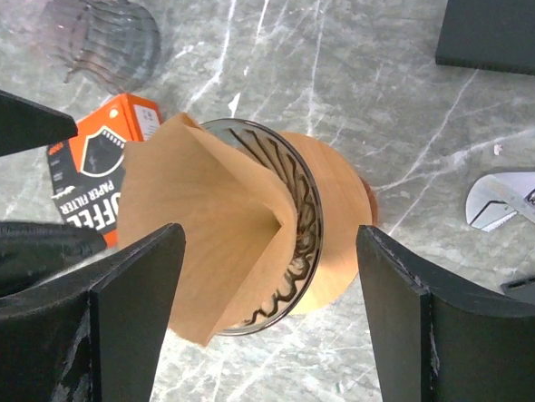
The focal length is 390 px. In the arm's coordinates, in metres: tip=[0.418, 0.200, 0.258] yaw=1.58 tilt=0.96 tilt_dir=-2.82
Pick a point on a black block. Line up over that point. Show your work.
Black block: pixel (517, 6)
Where the gripper would land: (308, 224)
Gap right in the picture ~ 0.109 m
Gap up in the picture ~ 0.162 m
Picture right, in the arm's axes = (cos(yaw), sin(yaw)) = (cos(1.58), sin(1.58)) = (-0.009, 1.000)
Picture up, in the arm's axes = (-sin(yaw), cos(yaw)) = (-1.000, -0.009)
Move = gap right * picture right + gap up * picture up = 0.109 * (-0.009, 1.000) + 0.162 * (-1.000, -0.009) = (-0.163, 0.108) m
Target = tip + move = (0.418, 0.200) + (-0.163, 0.108) = (0.255, 0.308) m
Length of the move = sqrt((-0.163)**2 + 0.108**2) = 0.196 m
Lined up already (within 0.02 m)? 0.196 >= 0.02, so no
